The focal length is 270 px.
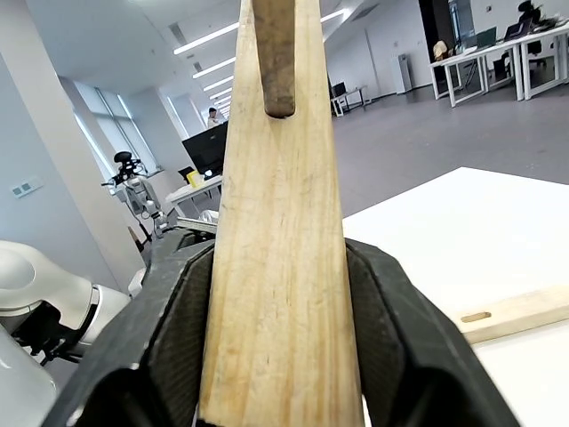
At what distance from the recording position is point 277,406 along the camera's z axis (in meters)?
0.067

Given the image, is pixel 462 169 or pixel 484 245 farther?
pixel 462 169

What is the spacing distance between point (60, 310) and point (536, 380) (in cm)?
46.9

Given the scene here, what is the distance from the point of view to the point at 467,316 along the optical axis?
321 mm

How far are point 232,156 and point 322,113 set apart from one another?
36 millimetres

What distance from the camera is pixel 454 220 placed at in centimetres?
53.4

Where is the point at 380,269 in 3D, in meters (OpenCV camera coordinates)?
(0.025, 0.010, 0.069)

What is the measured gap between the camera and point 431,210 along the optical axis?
59.8 centimetres

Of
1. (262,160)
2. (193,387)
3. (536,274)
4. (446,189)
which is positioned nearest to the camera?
(193,387)

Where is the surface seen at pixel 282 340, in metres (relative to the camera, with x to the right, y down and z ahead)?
(0.000, 0.029, 0.072)

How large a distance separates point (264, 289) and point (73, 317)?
0.291 meters

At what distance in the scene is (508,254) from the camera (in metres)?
0.404

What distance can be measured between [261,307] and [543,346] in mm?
361

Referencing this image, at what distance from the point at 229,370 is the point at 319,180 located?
61 mm

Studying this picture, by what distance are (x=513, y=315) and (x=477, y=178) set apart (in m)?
0.449

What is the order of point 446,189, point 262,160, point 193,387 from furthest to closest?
point 446,189
point 262,160
point 193,387

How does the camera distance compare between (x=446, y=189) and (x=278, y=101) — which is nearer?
(x=278, y=101)

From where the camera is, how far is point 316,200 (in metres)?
0.086

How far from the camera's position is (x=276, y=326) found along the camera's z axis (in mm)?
73

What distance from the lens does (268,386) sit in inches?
2.69

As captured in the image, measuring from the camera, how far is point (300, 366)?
69 millimetres

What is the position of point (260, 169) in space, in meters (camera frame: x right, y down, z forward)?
(-0.007, -0.021, 0.091)

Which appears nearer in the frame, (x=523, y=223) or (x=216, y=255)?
(x=216, y=255)
